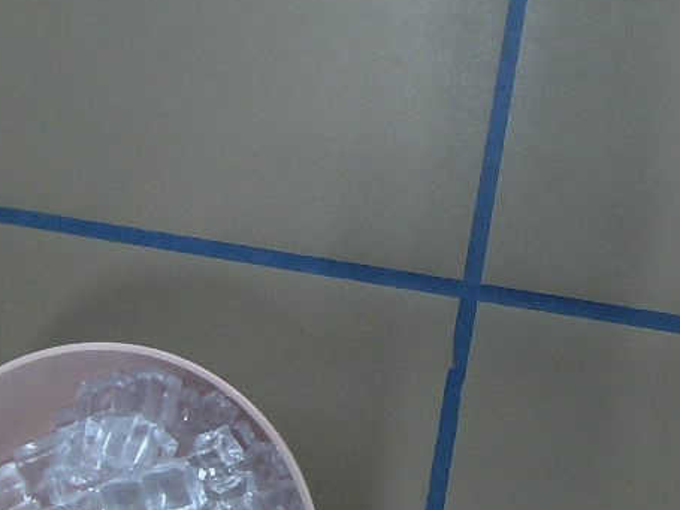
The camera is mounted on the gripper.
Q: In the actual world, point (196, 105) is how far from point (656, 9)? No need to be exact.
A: About 28 centimeters.
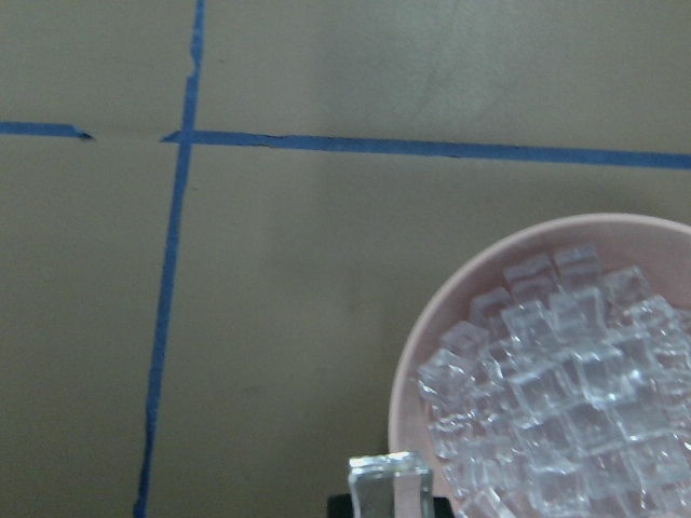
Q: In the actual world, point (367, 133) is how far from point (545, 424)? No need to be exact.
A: About 21 centimeters.
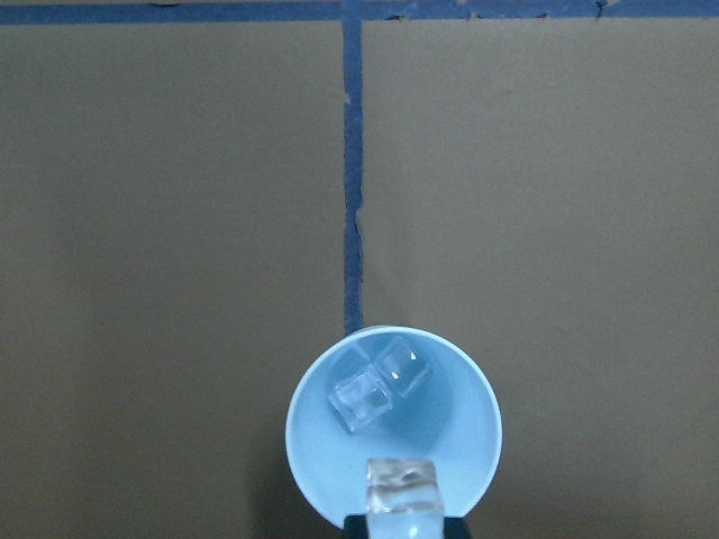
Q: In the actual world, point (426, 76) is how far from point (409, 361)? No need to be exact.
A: About 14 centimeters.
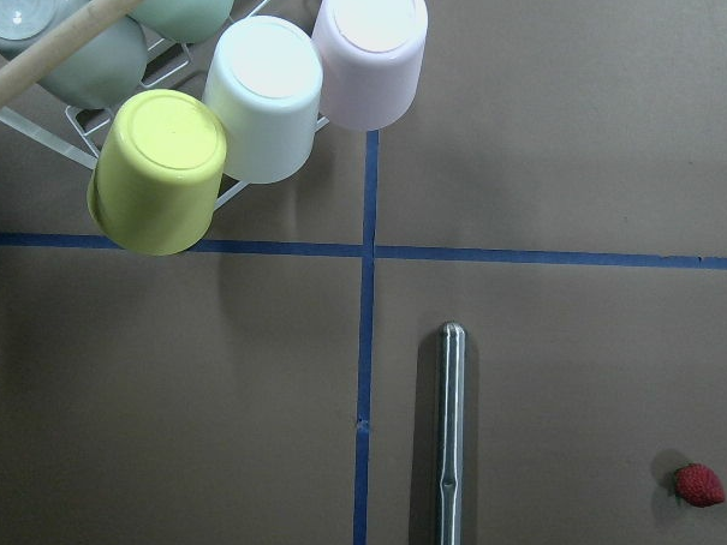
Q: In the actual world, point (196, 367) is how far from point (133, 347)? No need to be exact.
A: About 5 centimeters.
